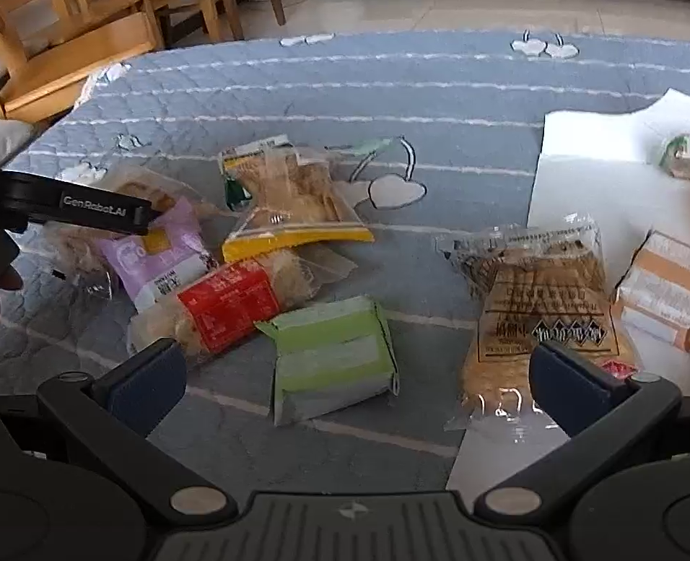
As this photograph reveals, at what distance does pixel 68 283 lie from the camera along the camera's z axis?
12.48 inches

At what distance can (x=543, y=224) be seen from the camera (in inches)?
11.05

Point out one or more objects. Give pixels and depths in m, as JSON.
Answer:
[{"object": "white paper", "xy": [592, 141], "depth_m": 0.314}, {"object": "light green pack", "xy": [332, 358], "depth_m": 0.221}, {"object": "cracker bag", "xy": [541, 307], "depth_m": 0.202}, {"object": "red-labelled roll", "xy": [231, 300], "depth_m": 0.246}, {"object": "yellow-edged bag", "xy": [289, 199], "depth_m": 0.279}, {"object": "beige pack", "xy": [675, 293], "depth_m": 0.201}]

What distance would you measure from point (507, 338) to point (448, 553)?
0.155m

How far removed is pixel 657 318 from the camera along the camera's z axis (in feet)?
0.663

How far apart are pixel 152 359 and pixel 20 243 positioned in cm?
33.3

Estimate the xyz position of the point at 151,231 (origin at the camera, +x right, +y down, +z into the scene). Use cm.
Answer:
(-10.4, -2.5, 27.6)

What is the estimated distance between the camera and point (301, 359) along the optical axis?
8.80 inches

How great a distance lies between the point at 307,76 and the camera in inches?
19.30

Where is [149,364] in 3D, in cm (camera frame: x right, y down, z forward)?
(-4.1, 1.8, 10.8)

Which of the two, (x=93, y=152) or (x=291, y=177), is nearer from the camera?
(x=291, y=177)

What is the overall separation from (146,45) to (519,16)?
5.466 feet

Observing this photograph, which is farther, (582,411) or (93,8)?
(93,8)

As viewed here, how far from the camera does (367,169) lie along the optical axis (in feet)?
1.159

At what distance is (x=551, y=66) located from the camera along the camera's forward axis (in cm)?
43.1

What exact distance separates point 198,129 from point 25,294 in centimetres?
21.2

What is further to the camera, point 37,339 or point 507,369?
point 37,339

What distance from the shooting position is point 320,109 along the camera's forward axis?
434 mm
